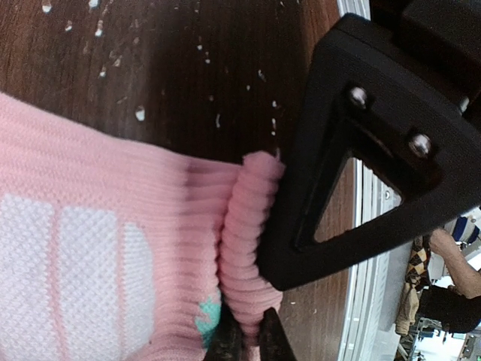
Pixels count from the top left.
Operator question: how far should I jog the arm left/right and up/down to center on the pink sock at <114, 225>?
3.4 cm to the left and 5.5 cm up
